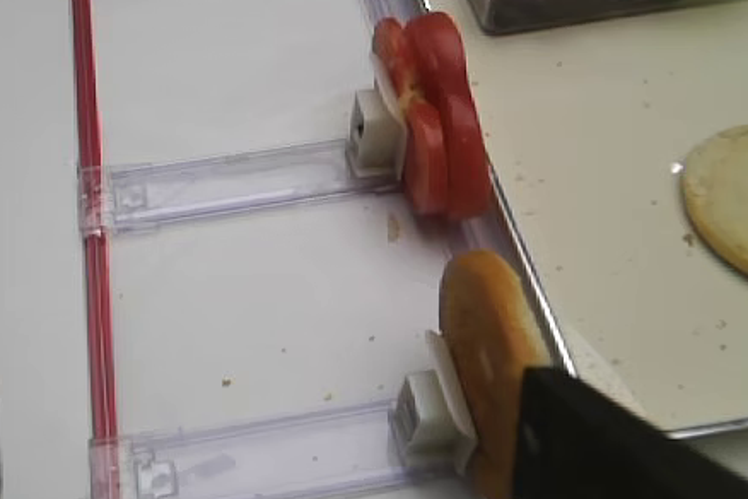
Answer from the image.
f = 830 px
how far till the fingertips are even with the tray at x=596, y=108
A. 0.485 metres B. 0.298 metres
B
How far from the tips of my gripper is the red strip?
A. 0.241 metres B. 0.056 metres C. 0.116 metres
A
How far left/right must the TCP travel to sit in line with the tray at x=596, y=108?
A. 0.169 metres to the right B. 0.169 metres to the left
A
